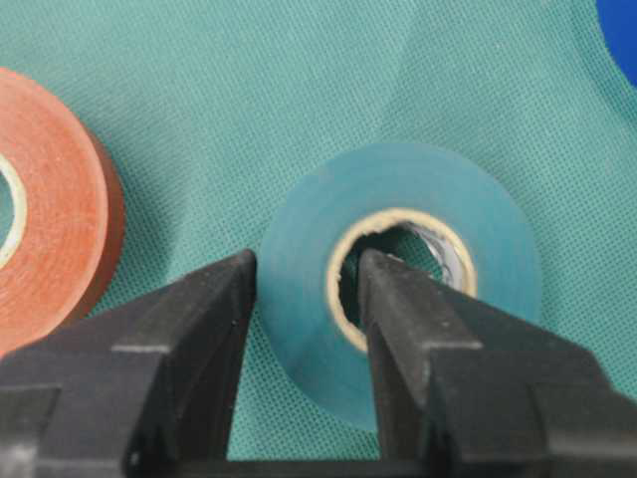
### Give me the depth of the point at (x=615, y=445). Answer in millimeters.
73mm

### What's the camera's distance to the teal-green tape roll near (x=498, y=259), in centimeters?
16.1cm

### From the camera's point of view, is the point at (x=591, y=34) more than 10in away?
no

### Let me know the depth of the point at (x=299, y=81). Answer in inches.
7.0in

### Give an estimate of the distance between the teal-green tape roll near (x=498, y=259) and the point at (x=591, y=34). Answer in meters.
0.077m

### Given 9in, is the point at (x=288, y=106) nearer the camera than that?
yes

